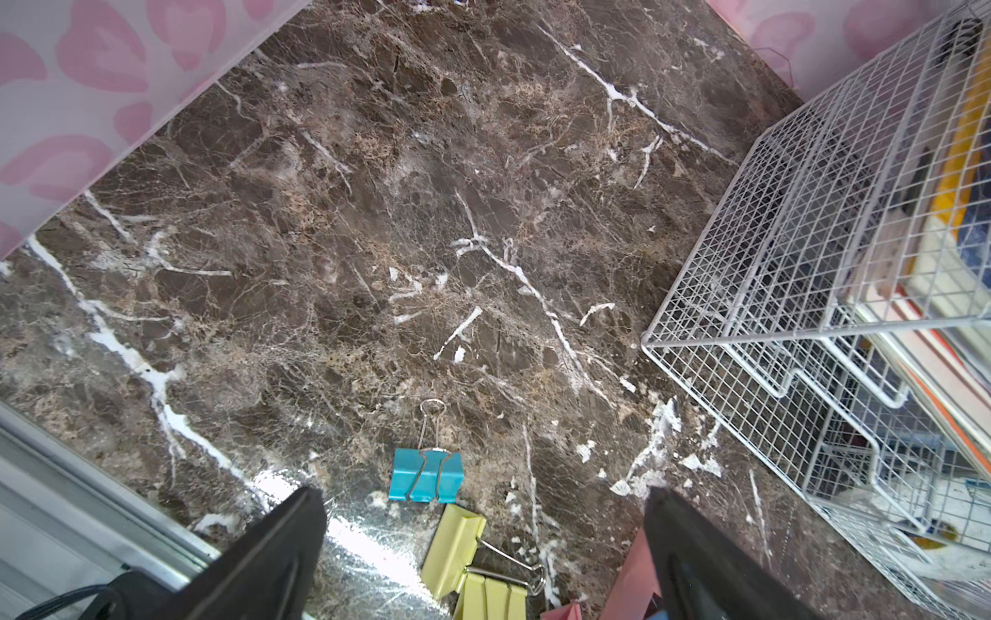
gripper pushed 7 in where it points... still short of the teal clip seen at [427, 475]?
no

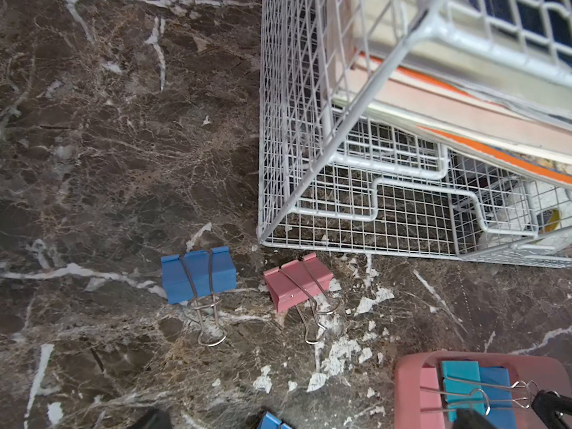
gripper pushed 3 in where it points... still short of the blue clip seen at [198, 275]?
yes

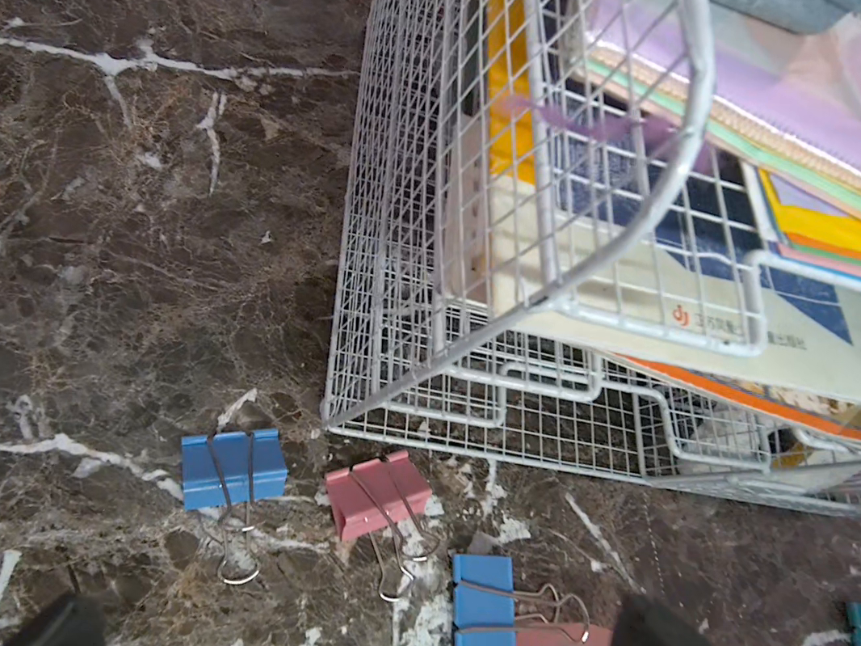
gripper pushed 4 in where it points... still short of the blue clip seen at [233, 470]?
yes

